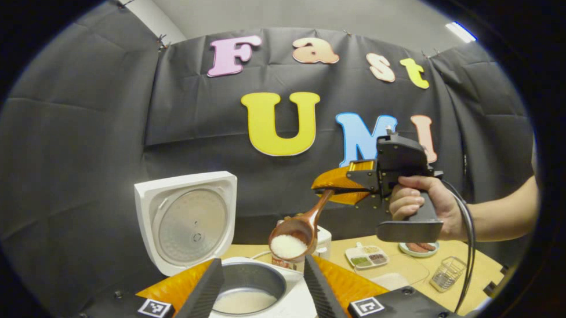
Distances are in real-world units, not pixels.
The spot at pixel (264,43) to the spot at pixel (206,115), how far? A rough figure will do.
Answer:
60 cm.
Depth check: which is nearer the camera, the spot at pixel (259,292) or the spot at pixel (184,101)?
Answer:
The spot at pixel (259,292).
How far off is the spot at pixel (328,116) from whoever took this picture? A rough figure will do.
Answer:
88 cm.
